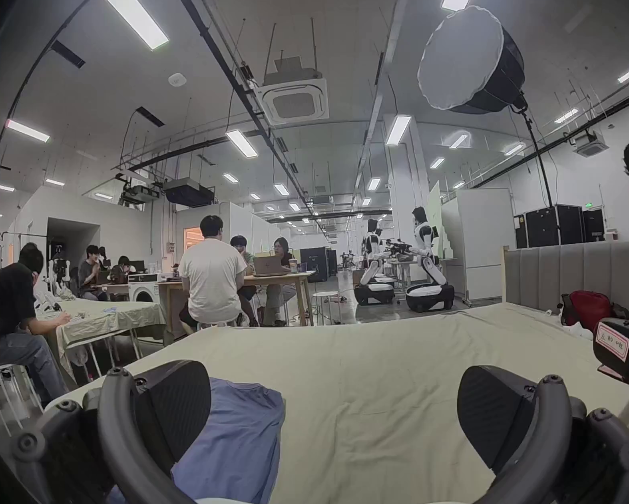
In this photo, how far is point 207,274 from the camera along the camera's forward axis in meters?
1.626

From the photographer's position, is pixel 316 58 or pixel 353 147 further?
pixel 353 147

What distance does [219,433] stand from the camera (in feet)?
1.229

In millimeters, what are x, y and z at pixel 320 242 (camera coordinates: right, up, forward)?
(224, 352, 8317)

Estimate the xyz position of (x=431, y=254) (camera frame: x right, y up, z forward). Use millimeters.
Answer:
(1671, -23, 2977)

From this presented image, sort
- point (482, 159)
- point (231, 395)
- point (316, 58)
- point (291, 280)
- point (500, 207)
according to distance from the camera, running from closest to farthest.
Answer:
point (231, 395), point (291, 280), point (500, 207), point (316, 58), point (482, 159)

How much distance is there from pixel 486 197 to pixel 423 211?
1.087m

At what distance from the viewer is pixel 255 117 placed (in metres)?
3.661

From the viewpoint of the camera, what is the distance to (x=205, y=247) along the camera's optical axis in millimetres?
1730

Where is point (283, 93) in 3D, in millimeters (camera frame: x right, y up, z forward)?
(-483, 2251, 2728)

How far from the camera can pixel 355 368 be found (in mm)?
700

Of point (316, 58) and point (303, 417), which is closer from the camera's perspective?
point (303, 417)

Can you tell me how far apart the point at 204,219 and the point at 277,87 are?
217.0cm

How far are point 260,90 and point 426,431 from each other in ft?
11.917

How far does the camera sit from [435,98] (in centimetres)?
114.3

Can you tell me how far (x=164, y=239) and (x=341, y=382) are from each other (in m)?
7.888

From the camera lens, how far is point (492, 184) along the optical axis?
6.625m

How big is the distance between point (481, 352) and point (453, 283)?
3230mm

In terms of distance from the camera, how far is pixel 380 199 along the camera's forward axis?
8.061 meters

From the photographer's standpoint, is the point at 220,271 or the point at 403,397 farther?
the point at 220,271

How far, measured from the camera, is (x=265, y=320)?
263.1cm

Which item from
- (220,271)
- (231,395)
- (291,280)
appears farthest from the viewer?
(291,280)

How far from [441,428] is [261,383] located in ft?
1.741
